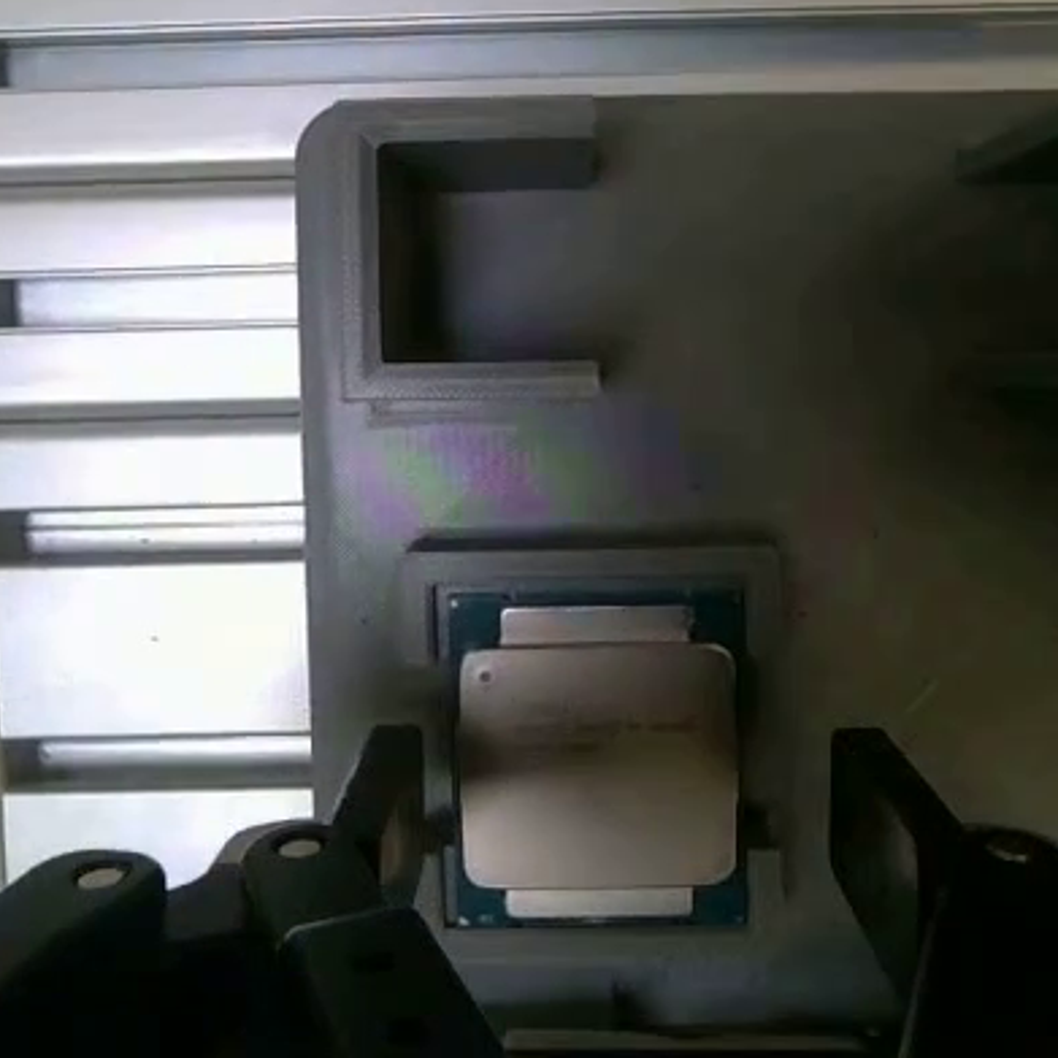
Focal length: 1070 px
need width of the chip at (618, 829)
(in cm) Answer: 4.2 centimeters
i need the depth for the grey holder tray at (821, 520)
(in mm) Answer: 171 millimeters
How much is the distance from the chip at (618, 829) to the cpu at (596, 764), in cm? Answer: 1.0 centimeters
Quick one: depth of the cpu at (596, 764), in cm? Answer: 15.7 centimeters
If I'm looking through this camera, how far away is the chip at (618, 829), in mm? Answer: 158 millimeters
